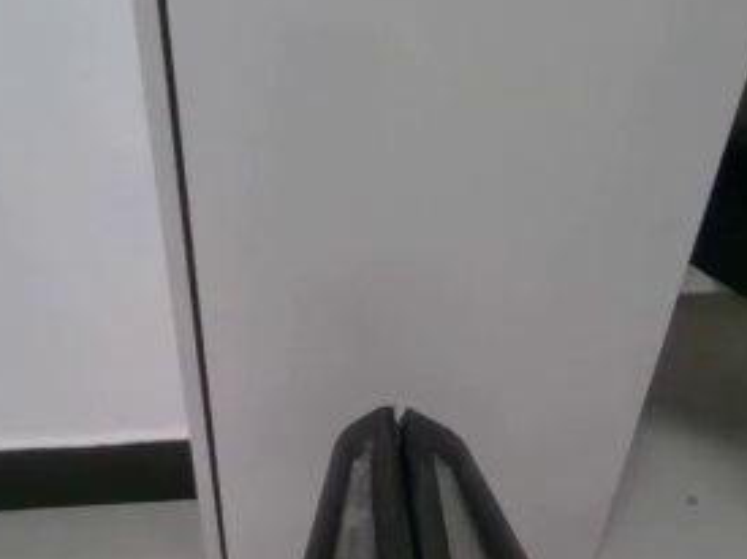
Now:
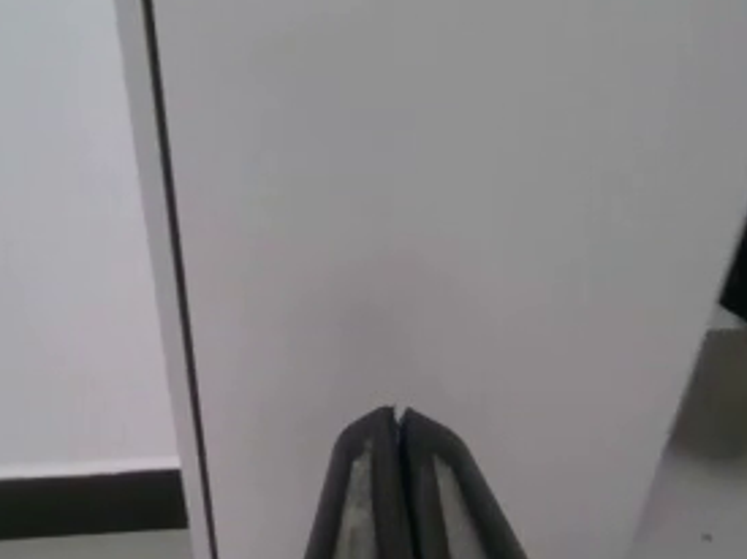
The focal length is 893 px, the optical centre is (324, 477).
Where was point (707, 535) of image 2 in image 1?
[691, 497]
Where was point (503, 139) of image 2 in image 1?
[494, 99]
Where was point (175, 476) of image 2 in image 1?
[184, 446]
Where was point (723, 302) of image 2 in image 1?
[703, 265]
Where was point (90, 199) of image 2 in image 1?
[100, 174]
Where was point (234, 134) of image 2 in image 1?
[247, 92]
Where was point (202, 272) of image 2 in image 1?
[215, 224]
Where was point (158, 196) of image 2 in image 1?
[177, 150]
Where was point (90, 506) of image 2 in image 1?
[97, 476]
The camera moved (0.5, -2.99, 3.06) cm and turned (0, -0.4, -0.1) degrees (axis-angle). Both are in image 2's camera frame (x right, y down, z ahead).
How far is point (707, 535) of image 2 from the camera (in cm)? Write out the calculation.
In image 1: (691, 497)
Lens distortion: small
With the camera's turn undone = (691, 497) rotated by (0, 0.4, 0.1) degrees = (698, 498)
Parallax in y = 498 - 535 = -37 px
Pixels from centre = 498 - 477 = 21 px
Depth = (focal length * move down - pixels from centre * move ahead) / parallax = (893 * (-2.99) - 21 * 3.06) / (-37) = (-2670.07 - 64.26) / (-37) = -2734.33 / (-37) = 73.9 cm
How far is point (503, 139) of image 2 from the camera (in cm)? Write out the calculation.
In image 1: (494, 99)
Lens distortion: small
With the camera's turn undone = (494, 99) rotated by (0, 0.4, 0.1) degrees = (501, 99)
Parallax in y = 99 - 139 = -40 px
Pixels from centre = 99 - 477 = -378 px
Depth = (focal length * move down - pixels from centre * move ahead) / parallax = (893 * (-2.99) - (-378) * 3.06) / (-40) = (-2670.07 - (-1156.68)) / (-40) = -1513.39 / (-40) = 37.8 cm
